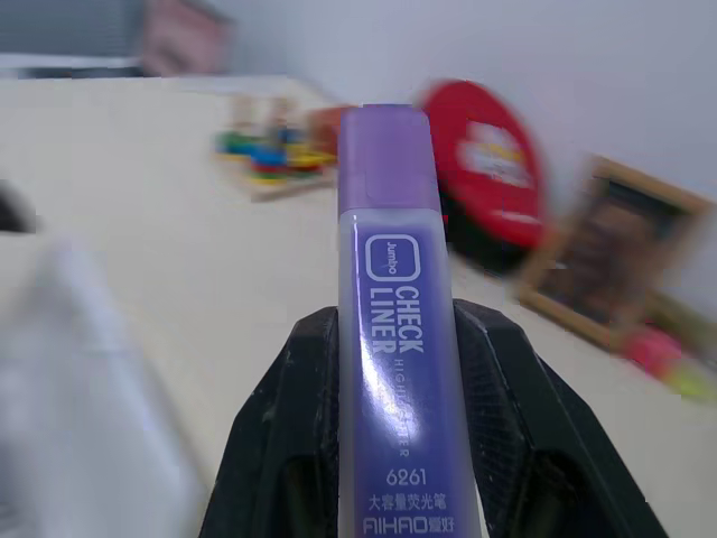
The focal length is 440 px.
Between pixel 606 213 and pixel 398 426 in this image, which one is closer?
pixel 398 426

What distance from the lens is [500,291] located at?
491mm

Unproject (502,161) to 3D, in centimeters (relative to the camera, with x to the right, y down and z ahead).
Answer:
(18.1, -12.9, 53.2)

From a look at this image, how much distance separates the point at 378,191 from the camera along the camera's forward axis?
4.09 inches

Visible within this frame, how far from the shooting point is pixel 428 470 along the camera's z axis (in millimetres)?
77

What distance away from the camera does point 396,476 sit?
0.08 meters

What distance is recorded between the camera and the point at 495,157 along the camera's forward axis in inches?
20.78

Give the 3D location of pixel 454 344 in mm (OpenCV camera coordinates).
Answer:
(20, 15, 89)

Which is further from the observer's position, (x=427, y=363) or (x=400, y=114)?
(x=400, y=114)

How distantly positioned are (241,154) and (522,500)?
545mm

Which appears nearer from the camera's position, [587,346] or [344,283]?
[344,283]

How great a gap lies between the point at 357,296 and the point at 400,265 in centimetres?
1.2

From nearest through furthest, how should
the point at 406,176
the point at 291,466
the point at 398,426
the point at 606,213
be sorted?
the point at 291,466 → the point at 398,426 → the point at 406,176 → the point at 606,213

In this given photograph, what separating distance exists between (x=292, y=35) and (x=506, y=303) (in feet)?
2.15

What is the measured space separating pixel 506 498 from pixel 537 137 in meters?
0.60

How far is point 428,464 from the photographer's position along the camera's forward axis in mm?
77

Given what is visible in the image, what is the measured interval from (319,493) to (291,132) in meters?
0.55

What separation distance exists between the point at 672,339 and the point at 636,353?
4.5 centimetres

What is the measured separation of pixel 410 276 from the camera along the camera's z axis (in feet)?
0.31

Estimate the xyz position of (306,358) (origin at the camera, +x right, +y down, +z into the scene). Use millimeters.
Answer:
(-8, 16, 77)

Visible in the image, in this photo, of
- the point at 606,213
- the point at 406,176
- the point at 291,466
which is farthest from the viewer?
the point at 606,213

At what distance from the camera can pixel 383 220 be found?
0.10 meters

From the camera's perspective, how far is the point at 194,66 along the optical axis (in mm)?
884
